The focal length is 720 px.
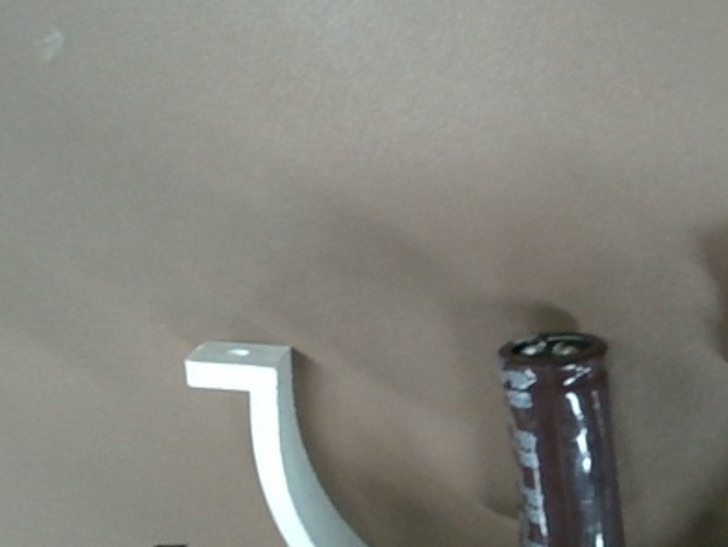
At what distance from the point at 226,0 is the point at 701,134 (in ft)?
0.434

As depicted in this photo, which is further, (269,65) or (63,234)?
(63,234)

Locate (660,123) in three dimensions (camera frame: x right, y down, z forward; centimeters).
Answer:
(7.8, -4.0, 18.5)

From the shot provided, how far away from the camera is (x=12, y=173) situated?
0.743 ft

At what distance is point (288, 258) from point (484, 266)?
0.057m

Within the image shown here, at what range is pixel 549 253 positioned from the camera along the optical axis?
19.7 cm

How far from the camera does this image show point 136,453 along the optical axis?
0.236 metres

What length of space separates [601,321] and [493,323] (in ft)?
0.100

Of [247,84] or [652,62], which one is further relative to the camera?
[247,84]

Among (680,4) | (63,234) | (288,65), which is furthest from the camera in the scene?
(63,234)

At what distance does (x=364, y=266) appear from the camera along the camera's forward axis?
209 millimetres

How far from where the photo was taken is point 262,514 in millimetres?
230

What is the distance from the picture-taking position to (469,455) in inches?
8.37

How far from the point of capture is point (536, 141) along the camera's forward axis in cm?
19.3

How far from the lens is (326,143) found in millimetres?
205

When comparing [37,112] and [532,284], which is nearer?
[532,284]

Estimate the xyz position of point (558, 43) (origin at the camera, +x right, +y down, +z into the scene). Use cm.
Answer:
(5.1, -6.0, 18.7)

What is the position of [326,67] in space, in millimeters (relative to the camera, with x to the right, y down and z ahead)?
(-10, -56, 201)

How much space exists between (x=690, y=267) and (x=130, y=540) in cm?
19.7

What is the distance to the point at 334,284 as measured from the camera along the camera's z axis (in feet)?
0.695

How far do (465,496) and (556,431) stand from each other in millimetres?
50

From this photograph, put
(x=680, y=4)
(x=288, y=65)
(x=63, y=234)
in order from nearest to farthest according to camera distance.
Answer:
(x=680, y=4) < (x=288, y=65) < (x=63, y=234)

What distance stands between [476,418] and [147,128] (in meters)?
0.127
